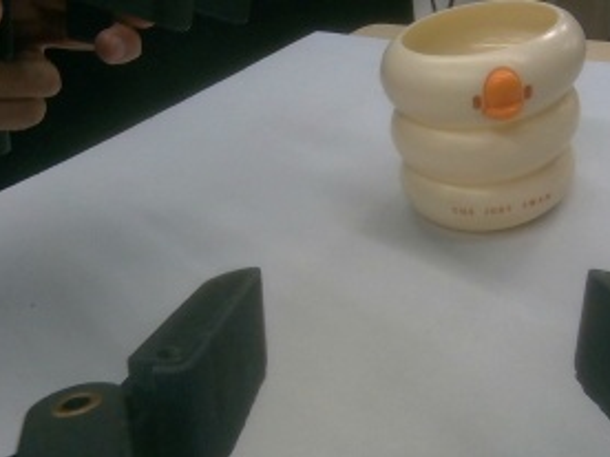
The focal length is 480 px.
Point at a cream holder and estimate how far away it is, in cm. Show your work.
Location: (482, 60)
Edge pixels: (383, 80), (584, 47)
Size in the image = √((584 - 383)² + (80 - 47)²) = 204 px
Real size ≈ 9.7 cm
Distance = focal length · real size / size in the image = 480 · 9.7 / 204 = 22.8 cm
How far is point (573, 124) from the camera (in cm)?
25.2
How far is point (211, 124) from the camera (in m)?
0.462
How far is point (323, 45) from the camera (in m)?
0.573
